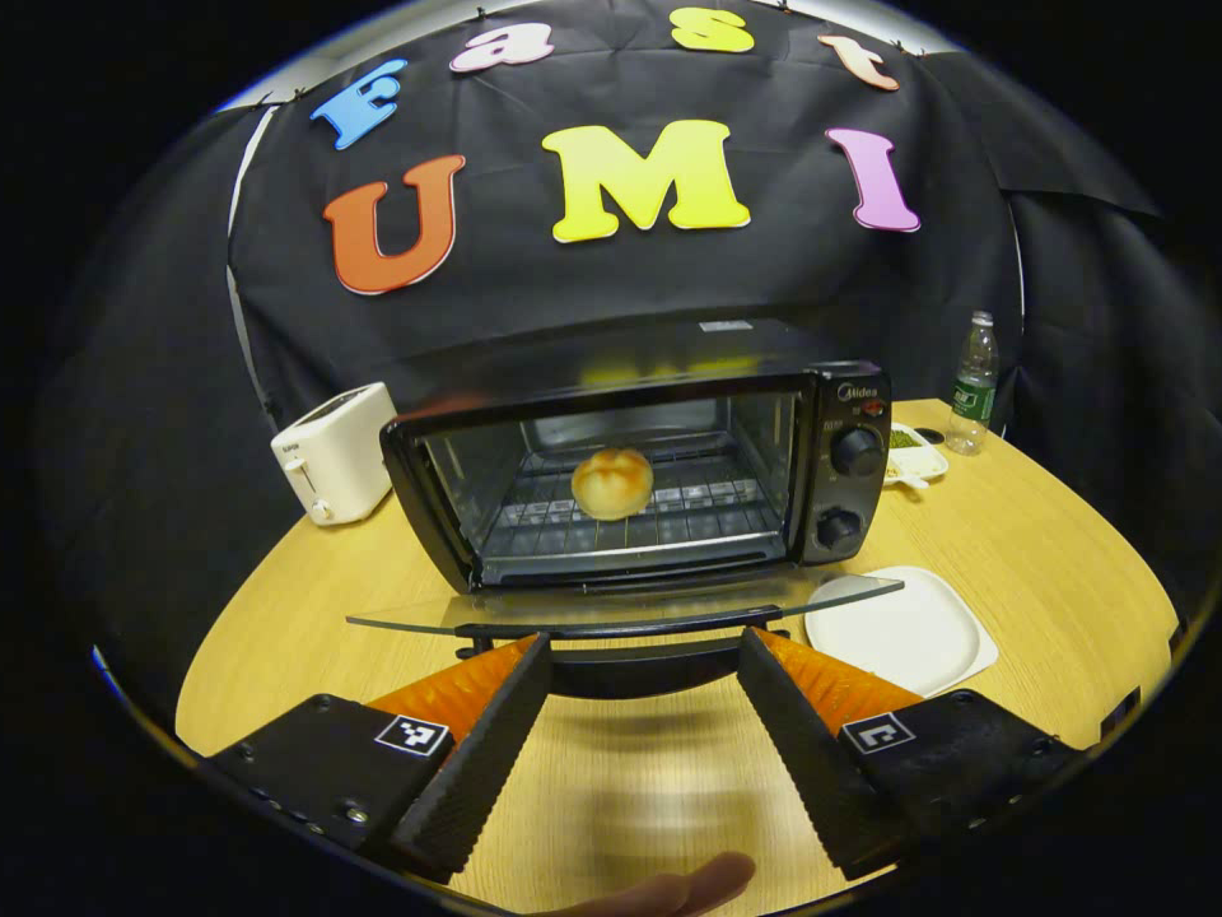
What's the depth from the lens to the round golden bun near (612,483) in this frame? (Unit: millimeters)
The round golden bun near (612,483) sits about 311mm away.
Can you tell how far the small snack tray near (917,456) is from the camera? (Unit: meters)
I'd say 0.407m.
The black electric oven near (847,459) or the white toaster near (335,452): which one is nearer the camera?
Pretty sure it's the black electric oven.
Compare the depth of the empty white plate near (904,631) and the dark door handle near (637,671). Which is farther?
The empty white plate sits farther back.
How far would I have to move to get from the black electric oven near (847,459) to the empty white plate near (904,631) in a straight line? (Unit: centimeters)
Straight line: 15.4cm.
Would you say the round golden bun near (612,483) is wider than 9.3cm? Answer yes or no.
No
